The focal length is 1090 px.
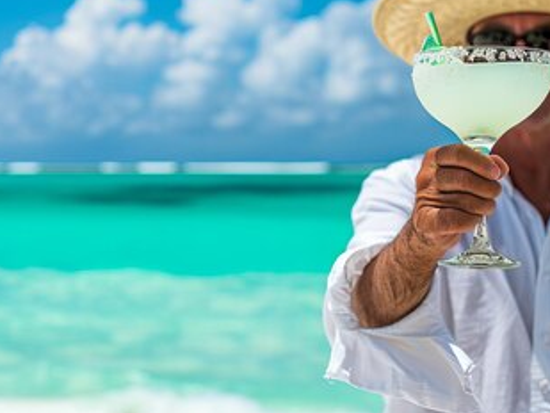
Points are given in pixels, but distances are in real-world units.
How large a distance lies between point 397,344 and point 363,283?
107 millimetres

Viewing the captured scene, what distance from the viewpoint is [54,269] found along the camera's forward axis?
12026mm

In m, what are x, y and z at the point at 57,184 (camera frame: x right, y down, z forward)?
(-9.94, -1.02, 49.39)

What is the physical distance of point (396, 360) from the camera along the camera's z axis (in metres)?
1.57

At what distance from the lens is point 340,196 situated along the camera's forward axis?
3213 centimetres

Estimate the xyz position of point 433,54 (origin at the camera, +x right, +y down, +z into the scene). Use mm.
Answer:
(199, -192, 1388)

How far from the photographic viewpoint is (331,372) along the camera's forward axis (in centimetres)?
158

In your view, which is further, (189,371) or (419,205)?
(189,371)

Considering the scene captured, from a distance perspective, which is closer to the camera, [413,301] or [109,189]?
[413,301]

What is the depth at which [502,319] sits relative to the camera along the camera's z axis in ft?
5.82

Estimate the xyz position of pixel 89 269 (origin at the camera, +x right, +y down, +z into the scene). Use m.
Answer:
(-2.04, 0.70, 11.94)

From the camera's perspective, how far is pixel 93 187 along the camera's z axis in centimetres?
4414

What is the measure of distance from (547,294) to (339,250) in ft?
42.9

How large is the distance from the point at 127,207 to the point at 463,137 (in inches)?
1054

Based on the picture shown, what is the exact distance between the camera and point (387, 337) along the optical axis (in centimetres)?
157

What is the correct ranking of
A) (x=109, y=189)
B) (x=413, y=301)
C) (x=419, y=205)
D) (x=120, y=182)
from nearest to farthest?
(x=419, y=205), (x=413, y=301), (x=109, y=189), (x=120, y=182)

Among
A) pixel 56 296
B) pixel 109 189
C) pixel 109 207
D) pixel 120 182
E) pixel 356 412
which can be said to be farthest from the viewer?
pixel 120 182

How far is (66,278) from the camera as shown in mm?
11177

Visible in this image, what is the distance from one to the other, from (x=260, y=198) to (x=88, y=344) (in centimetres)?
2528

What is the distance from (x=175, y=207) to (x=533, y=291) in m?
25.8

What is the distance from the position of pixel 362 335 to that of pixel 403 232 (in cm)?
24

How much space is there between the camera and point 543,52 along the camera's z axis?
143cm

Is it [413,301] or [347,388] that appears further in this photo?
[347,388]
